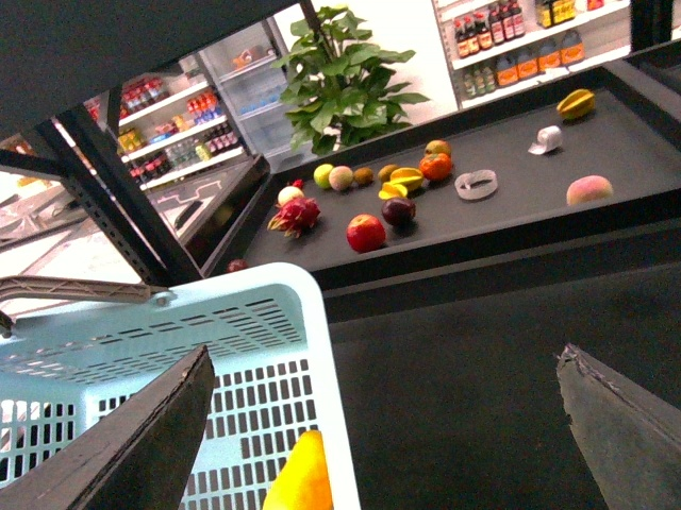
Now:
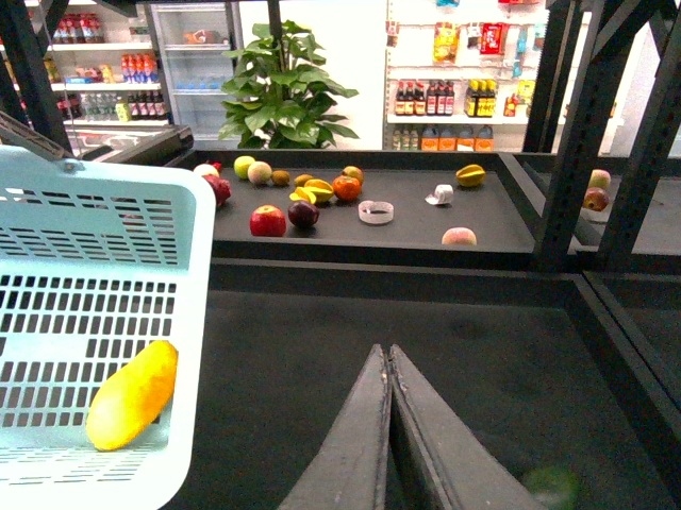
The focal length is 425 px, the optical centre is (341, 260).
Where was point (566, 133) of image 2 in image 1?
out of view
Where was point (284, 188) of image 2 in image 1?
[370, 186]
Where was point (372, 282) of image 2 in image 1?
[500, 274]
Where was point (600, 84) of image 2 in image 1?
out of view
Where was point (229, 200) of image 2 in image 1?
[319, 216]
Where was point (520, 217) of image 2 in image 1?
[659, 136]
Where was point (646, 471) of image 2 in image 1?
out of view
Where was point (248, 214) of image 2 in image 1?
[343, 228]
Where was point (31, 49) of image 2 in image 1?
[105, 152]
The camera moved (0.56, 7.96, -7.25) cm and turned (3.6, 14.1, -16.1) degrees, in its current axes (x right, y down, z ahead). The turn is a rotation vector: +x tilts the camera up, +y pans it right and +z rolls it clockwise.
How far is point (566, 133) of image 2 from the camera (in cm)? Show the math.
Match in image 1: out of view, so can't triangulate
Depth by eye: about 71.0 cm
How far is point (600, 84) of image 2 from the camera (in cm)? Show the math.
Match in image 1: out of view, so can't triangulate
Depth by eye: about 65.6 cm
